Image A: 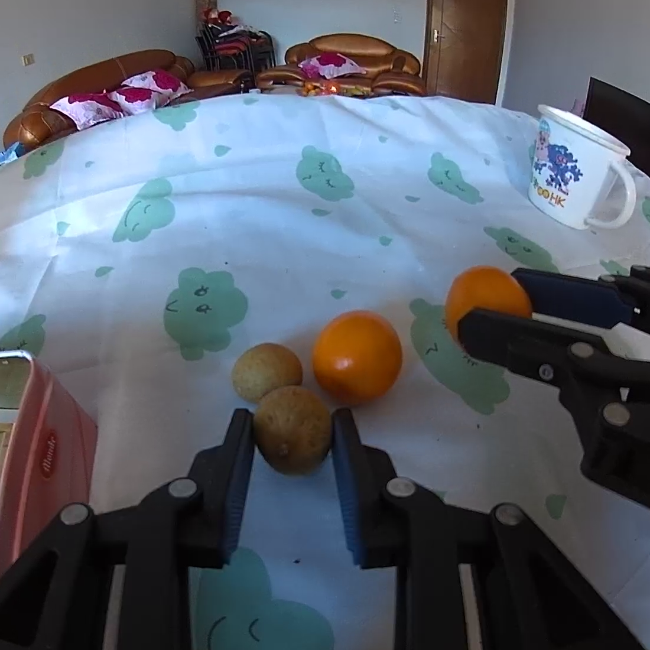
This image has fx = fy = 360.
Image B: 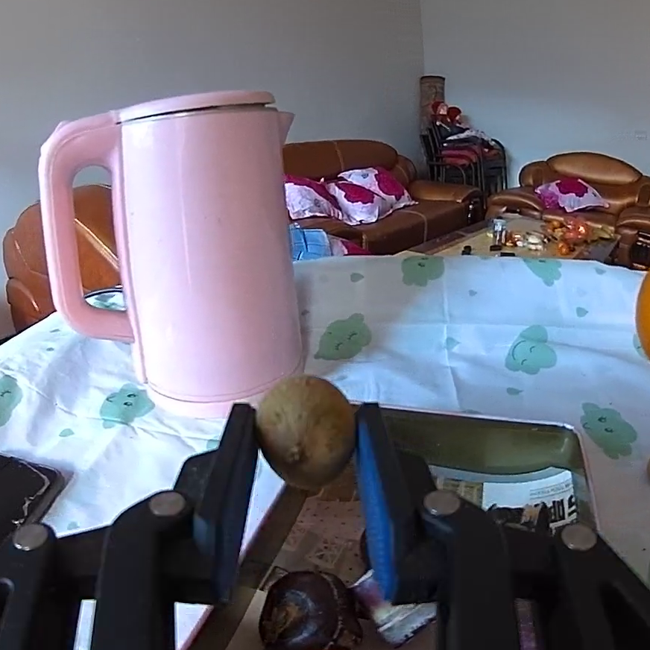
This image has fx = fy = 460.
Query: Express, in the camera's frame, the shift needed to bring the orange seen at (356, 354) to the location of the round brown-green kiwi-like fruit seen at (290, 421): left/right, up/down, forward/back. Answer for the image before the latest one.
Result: 2.4 cm left, 1.8 cm down, 2.4 cm back
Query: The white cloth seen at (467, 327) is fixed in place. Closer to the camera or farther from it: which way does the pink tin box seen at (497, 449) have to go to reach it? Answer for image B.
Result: farther
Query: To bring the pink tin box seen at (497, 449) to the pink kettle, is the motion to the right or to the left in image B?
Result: left
